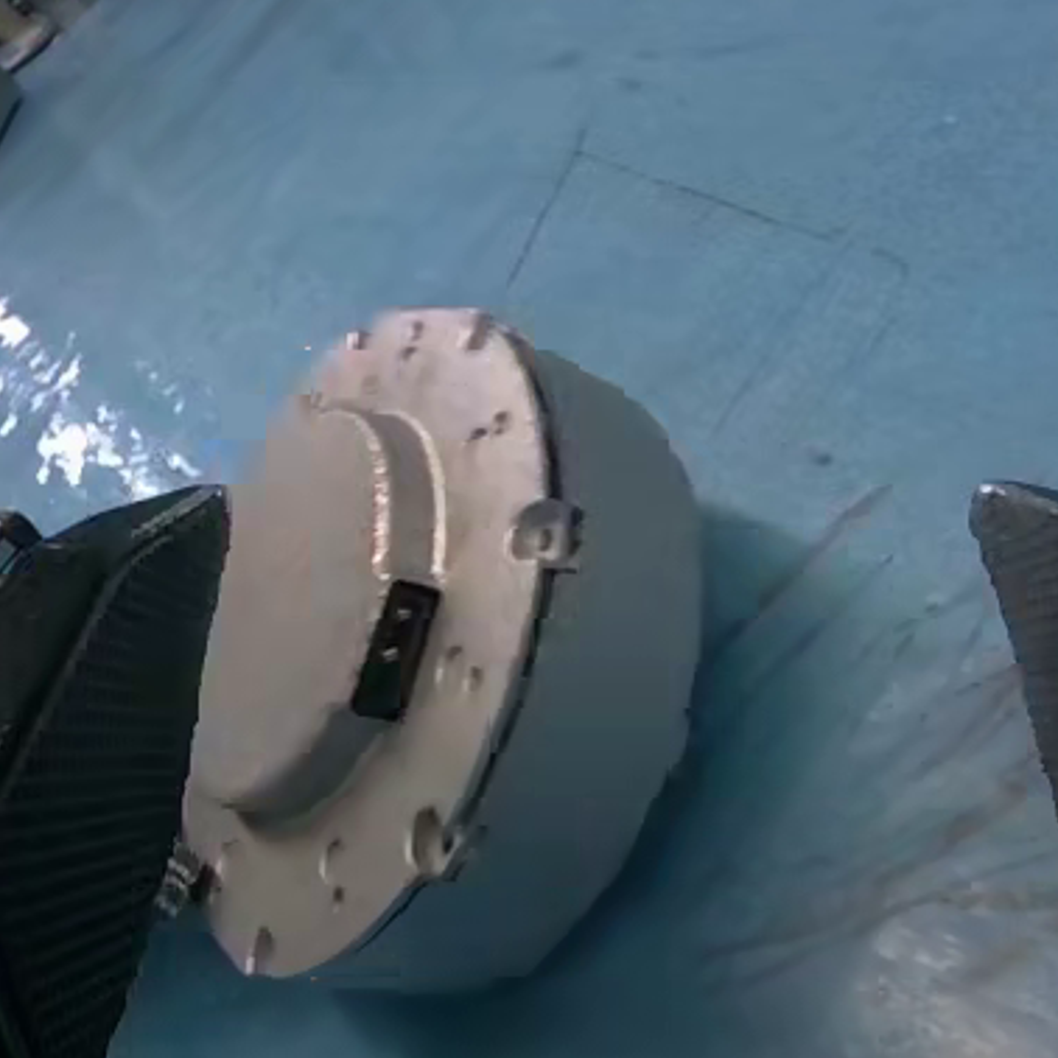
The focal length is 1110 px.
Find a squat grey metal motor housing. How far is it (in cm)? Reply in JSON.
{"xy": [449, 673], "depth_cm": 13.0}
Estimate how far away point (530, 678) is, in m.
0.123
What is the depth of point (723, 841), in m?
0.146
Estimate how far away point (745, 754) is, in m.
0.152
